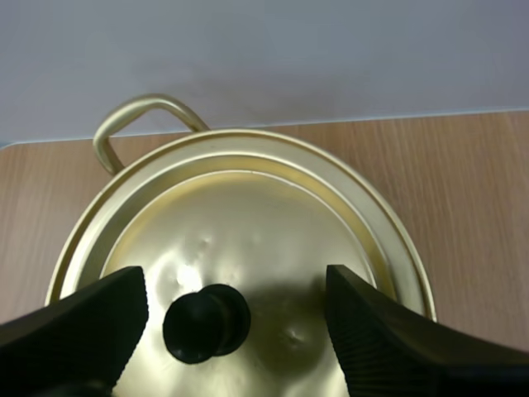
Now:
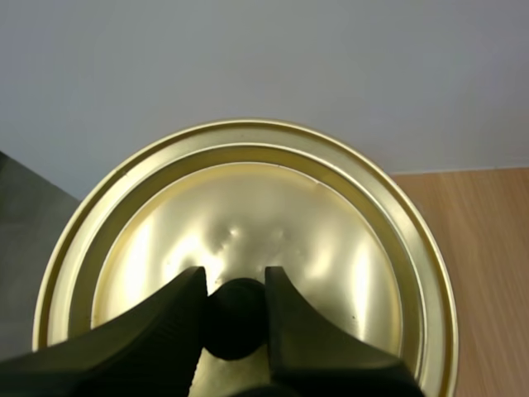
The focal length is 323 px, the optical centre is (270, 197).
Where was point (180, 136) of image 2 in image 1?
moved
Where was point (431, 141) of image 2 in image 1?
[514, 59]
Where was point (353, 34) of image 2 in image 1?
out of view
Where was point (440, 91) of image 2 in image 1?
out of view
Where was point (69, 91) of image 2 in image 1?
out of view
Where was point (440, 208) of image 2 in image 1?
[498, 192]
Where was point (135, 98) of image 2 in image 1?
out of view
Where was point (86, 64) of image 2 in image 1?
out of view
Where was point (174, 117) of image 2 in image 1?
out of view
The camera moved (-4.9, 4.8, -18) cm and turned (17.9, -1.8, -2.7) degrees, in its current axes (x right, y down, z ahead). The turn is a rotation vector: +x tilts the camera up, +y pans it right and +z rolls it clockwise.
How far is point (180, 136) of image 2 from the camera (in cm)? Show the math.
Same point in image 1: it moved, so can't triangulate
Estimated depth ≈ 16.0 cm
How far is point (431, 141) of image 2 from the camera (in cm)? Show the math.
Same point in image 1: (514, 59)
Lens distortion: small
With the camera's turn undone = (514, 59) rotated by (-17.9, 1.8, 2.7) degrees = (515, 176)
Shift in x = 515 - 431 = 84 px
Pixels from centre = 515 - 270 = 245 px
Depth = (focal length · move right - pixels from centre · move ahead) / shift = (323 · (-4.9) - 245 · (-18)) / 84 = (-1582.7 - (-4410)) / 84 = 2827.3 / 84 = 33.7 cm
